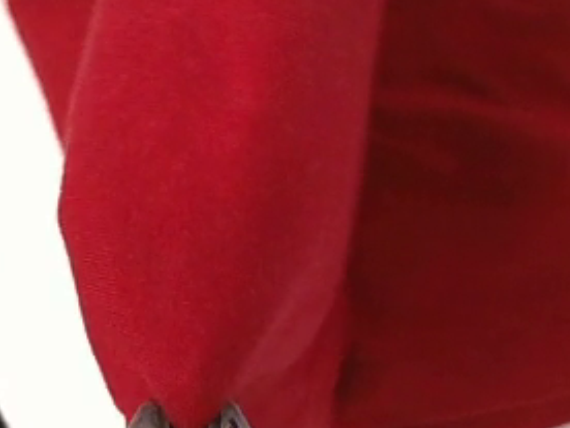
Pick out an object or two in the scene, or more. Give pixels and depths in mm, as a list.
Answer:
- red cloth (236,162): 153 mm

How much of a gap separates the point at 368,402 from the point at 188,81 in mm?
162

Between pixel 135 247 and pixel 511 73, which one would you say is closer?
pixel 135 247

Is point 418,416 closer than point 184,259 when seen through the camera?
No

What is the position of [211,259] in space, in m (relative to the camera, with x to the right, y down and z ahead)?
(-0.013, 0.008, 0.147)

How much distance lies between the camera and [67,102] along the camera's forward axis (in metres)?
0.332

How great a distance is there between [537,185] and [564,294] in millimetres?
38

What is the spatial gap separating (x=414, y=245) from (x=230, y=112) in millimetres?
151

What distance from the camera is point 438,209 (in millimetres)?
294

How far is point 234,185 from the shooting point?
0.152m

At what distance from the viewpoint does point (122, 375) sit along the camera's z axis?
14.5 centimetres

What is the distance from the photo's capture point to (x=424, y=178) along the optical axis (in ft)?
0.975

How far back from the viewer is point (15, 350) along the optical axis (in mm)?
343

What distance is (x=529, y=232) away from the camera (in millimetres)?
283

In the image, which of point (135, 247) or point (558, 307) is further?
point (558, 307)

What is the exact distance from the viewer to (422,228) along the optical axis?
294 mm

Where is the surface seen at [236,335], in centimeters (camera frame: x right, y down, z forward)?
(-0.9, 2.2, 14.6)
